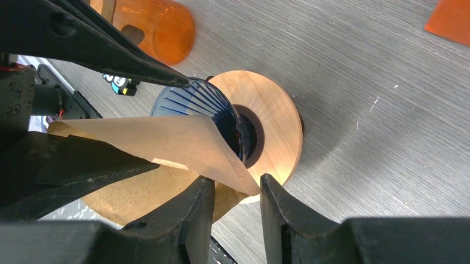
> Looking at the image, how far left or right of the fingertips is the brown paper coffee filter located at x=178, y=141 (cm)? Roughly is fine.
3 cm to the left
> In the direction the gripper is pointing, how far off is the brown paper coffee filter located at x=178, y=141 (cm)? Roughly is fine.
~2 cm
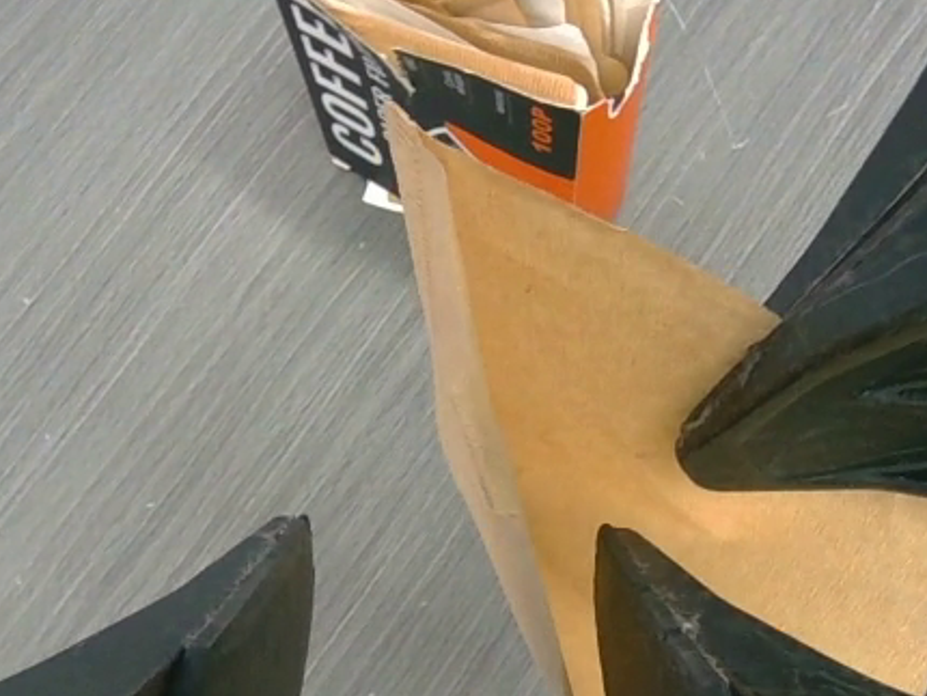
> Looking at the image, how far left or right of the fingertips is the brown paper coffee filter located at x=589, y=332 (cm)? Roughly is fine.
2 cm to the right
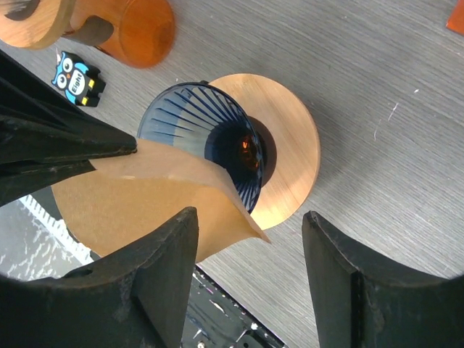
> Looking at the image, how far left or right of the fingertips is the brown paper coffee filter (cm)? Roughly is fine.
7 cm to the left
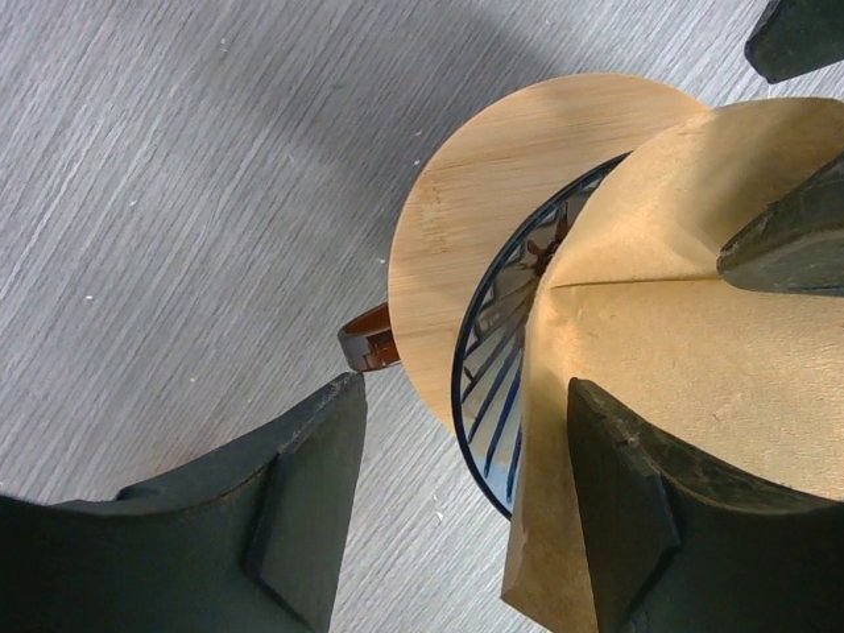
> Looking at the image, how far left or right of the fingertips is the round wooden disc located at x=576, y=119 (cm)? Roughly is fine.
3 cm to the right
